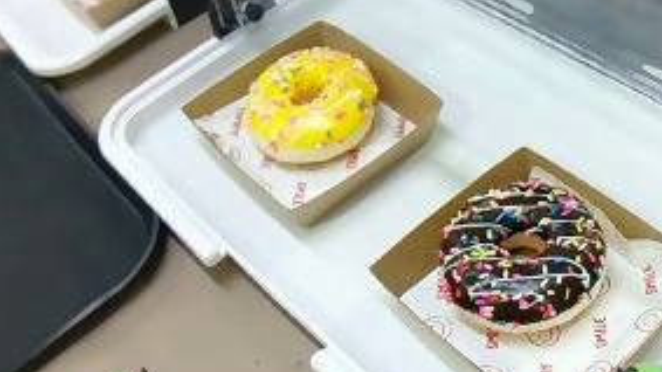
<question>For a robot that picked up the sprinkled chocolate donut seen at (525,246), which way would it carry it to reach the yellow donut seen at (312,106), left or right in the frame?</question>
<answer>left</answer>
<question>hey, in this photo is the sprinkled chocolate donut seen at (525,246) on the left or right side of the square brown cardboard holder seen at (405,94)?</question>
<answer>right</answer>
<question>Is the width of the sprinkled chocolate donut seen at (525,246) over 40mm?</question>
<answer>yes</answer>
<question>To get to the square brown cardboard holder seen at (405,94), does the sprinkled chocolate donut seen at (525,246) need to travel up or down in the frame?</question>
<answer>up</answer>
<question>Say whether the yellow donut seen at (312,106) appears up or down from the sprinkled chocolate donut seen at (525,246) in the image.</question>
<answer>up</answer>
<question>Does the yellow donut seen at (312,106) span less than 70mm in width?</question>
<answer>no</answer>
